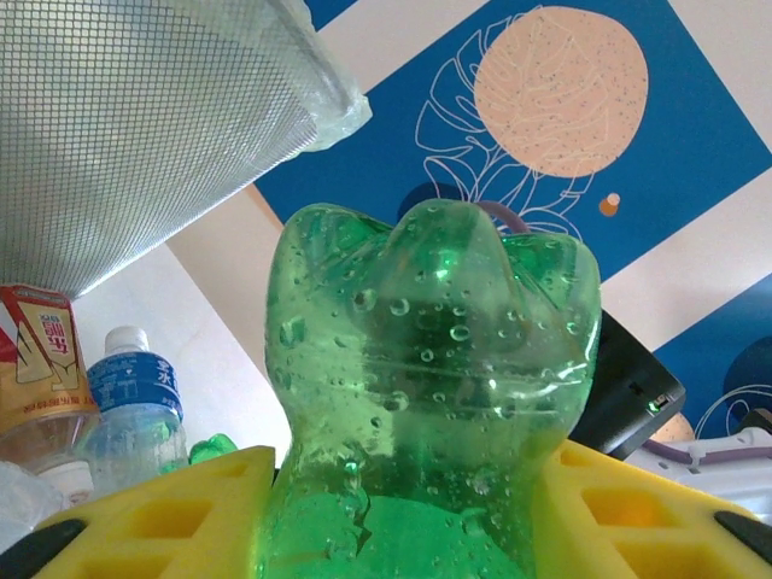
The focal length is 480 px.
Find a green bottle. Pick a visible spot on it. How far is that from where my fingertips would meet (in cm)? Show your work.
Where the fingertips would meet: pixel (394, 465), depth: about 9.4 cm
Green bottle: pixel (432, 338), depth: about 6.8 cm
Ahead = object depth - fingertip depth = 6.8 - 9.4 = -2.6 cm
Right of the fingertips: about 0.5 cm
Down from the fingertips: about -2.8 cm
Total distance = sqrt(ahead^2 + right^2 + down^2) = sqrt((-2.6)^2 + 0.5^2 + (-2.8)^2) = 3.9 cm
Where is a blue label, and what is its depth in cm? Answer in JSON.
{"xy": [135, 376], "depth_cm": 32.1}
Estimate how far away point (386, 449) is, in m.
0.068
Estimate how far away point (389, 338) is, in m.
0.069
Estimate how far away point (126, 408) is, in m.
0.305
